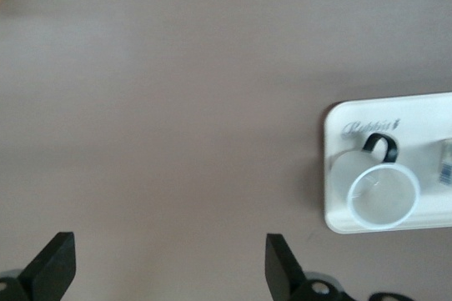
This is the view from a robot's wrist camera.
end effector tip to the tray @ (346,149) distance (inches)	16.9
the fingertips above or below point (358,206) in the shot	below
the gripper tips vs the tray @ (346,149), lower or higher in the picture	lower
